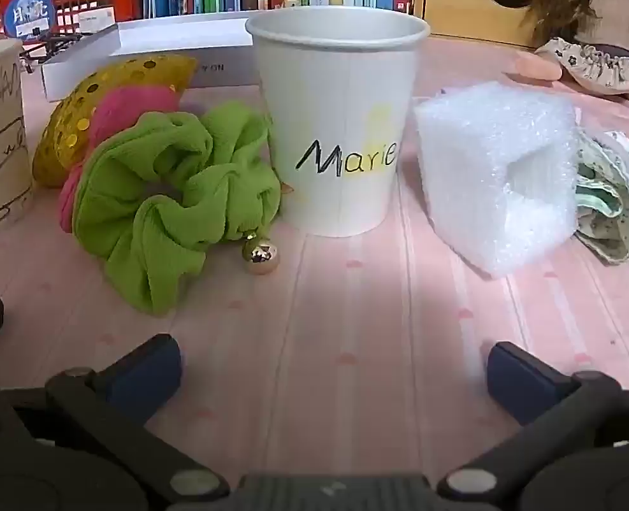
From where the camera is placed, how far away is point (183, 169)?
17.1cm

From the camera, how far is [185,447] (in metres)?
0.129

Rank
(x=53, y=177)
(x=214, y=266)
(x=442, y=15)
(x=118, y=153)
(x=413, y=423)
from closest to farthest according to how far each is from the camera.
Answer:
1. (x=413, y=423)
2. (x=118, y=153)
3. (x=214, y=266)
4. (x=53, y=177)
5. (x=442, y=15)

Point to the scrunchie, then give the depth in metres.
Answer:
[174, 207], 0.166 metres

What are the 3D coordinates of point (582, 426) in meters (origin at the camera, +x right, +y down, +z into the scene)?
(0.047, 0.031, 0.070)

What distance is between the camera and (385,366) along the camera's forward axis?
15.5 centimetres

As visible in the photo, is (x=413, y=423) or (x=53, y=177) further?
(x=53, y=177)

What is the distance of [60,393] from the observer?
8.0 centimetres

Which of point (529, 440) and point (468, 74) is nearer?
point (529, 440)

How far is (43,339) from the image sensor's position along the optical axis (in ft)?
0.523

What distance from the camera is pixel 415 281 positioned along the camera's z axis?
0.188 meters

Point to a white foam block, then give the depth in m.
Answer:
(500,176), 0.155 m

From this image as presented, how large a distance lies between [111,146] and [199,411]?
97 mm

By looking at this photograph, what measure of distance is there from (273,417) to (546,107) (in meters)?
0.146

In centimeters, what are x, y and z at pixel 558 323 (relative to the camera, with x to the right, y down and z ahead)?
(9.5, 2.8, 16.8)

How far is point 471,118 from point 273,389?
0.117m

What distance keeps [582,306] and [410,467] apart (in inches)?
4.12

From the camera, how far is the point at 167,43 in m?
0.521

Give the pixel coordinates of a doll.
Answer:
[621,11]

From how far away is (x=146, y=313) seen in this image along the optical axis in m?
0.173
